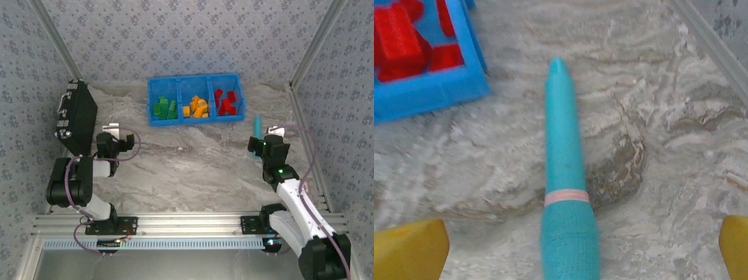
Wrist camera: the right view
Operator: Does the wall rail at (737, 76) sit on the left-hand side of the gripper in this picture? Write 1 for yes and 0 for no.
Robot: 0
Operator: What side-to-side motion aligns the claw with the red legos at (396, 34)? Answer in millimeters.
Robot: Left: 186 mm
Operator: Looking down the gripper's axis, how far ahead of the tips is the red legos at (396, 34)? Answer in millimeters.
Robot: 220 mm
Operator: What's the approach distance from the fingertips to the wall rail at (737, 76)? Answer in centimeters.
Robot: 28.4 cm
